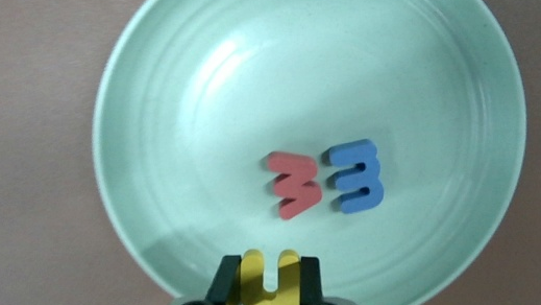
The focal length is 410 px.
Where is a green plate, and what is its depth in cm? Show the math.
Position in the image: (302, 40)
Edge pixels: (99, 90), (524, 145)
Apparent span = sqrt((524 - 99)**2 + (145 - 90)**2) = 429 px
Actual span ~ 19.4 cm
Depth = focal length * actual span / apparent span = 410 * 19.4 / 429 = 18.5 cm
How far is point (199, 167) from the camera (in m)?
0.208
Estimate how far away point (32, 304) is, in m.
0.233
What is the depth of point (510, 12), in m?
0.199
